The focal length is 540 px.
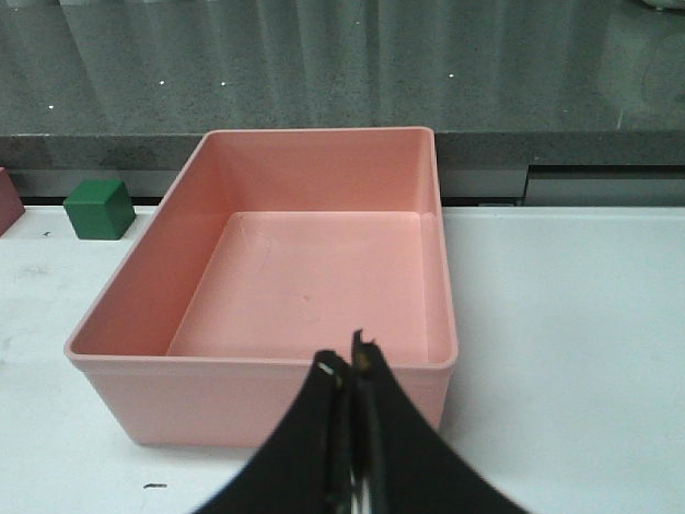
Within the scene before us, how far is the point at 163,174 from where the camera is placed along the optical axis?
62.3cm

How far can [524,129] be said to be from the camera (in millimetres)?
551

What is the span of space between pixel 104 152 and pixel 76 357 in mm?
352

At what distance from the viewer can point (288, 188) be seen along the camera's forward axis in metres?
0.598

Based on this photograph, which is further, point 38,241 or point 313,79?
point 313,79

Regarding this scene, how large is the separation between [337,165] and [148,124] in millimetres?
226

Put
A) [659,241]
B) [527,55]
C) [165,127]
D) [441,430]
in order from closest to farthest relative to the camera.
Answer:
1. [441,430]
2. [659,241]
3. [165,127]
4. [527,55]

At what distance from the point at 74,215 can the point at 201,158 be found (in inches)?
6.46

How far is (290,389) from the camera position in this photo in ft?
1.086

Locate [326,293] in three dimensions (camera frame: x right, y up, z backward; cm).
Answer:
(-1.5, -3.4, -50.5)

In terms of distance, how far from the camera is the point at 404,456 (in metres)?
0.075

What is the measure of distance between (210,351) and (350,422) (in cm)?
37.8

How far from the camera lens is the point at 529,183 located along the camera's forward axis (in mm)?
599

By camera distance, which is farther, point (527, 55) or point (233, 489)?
point (527, 55)

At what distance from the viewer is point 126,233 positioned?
60.8 centimetres

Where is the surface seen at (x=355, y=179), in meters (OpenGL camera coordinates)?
(0.014, 0.084, -0.583)

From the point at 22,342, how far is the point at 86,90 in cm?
37.4

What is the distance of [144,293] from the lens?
1.384 ft

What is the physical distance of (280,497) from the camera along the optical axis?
66 mm

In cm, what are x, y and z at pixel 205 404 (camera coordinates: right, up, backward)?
(-8.8, -9.4, -34.9)

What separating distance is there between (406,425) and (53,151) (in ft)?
2.132

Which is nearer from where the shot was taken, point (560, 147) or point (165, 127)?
point (560, 147)

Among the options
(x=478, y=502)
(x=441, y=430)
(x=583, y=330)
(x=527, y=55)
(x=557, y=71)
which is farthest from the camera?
(x=527, y=55)
